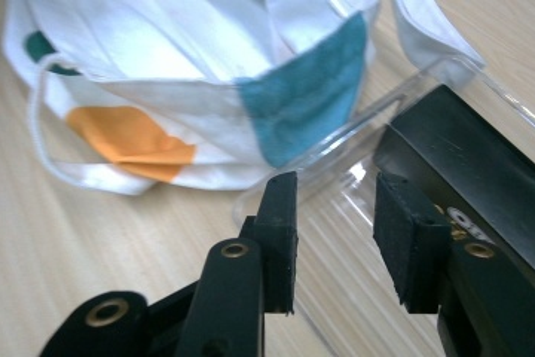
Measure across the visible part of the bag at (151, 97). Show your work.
Real size ≈ 18.7 cm
Edge pixels: (30, 97), (357, 97)
Apparent size = 357 - 30 = 327 px
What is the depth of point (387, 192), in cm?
9.3
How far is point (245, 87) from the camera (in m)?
0.150
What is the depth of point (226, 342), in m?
0.048
